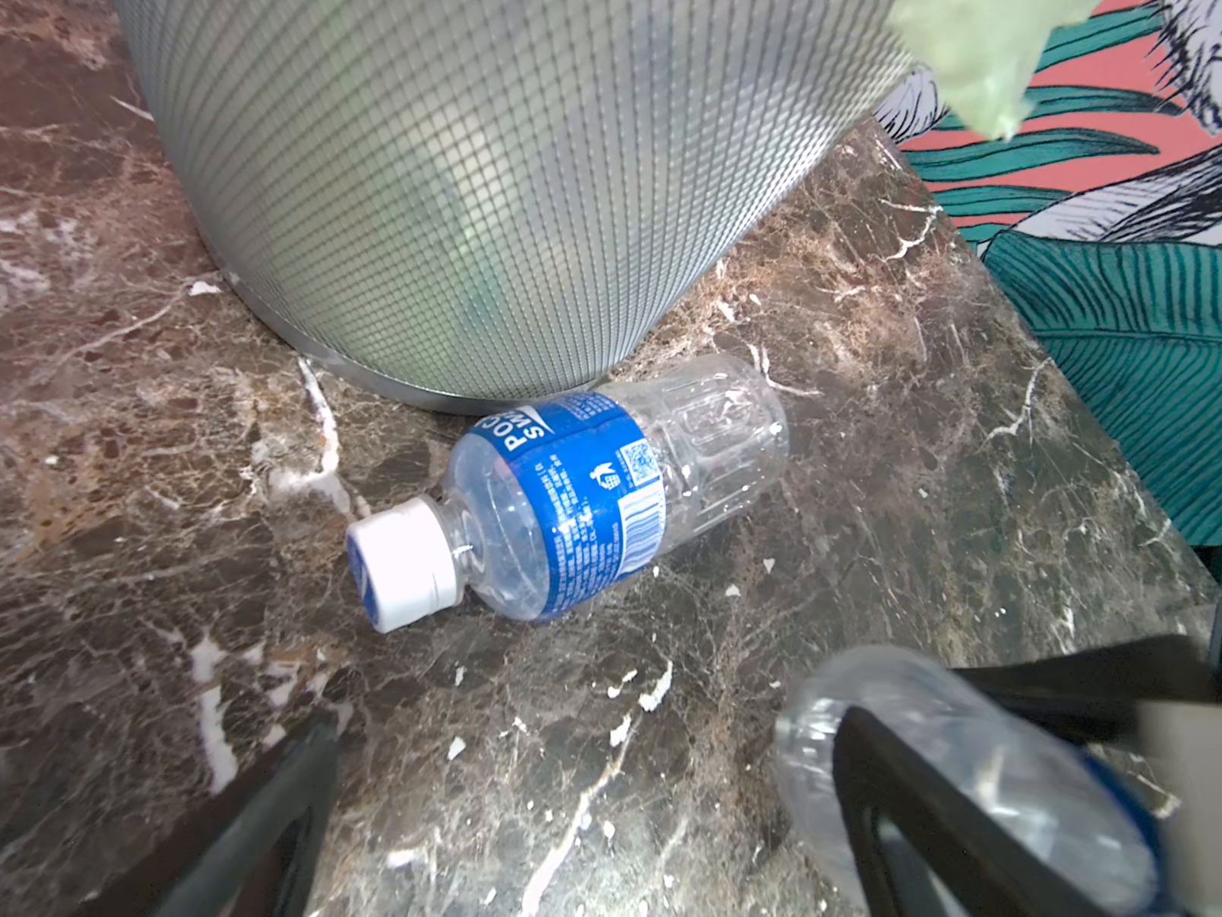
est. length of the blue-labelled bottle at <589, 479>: 15.8 centimetres
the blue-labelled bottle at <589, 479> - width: 5.9 centimetres
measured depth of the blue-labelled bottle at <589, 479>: 15.0 centimetres
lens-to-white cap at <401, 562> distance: 13.5 centimetres
